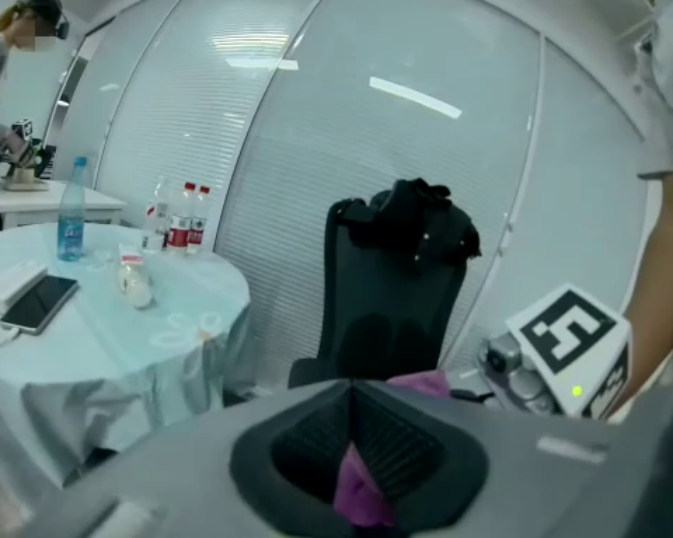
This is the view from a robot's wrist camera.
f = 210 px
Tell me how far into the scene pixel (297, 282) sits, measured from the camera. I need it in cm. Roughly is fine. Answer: roughly 85 centimeters
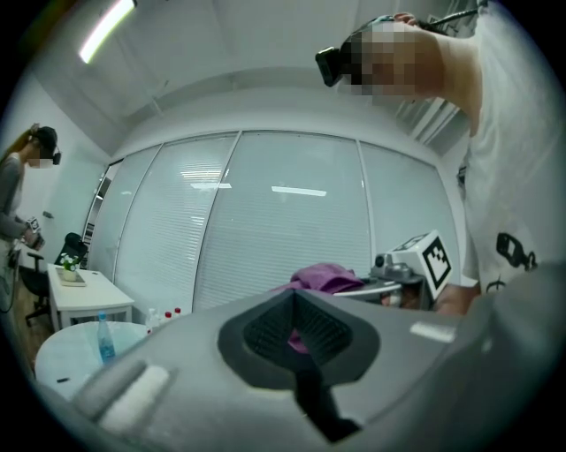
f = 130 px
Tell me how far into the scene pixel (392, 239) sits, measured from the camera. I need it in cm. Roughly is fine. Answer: roughly 82 centimeters
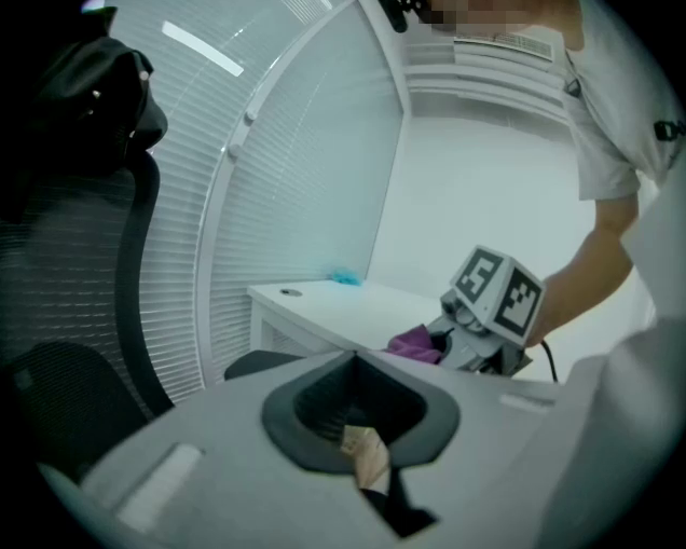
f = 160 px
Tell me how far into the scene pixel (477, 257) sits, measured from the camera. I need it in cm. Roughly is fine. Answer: roughly 14 centimeters
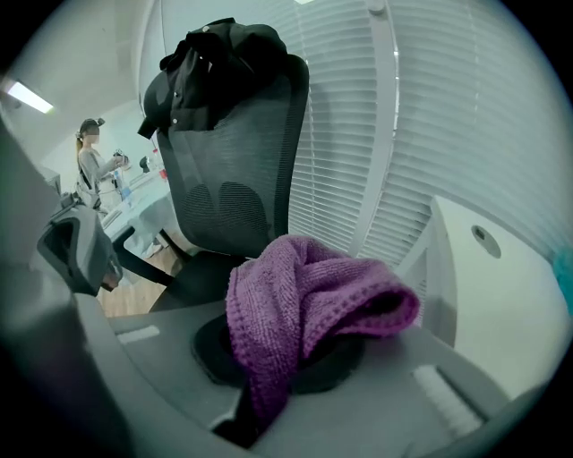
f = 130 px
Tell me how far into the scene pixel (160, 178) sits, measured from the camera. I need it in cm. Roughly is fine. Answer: roughly 65 centimeters
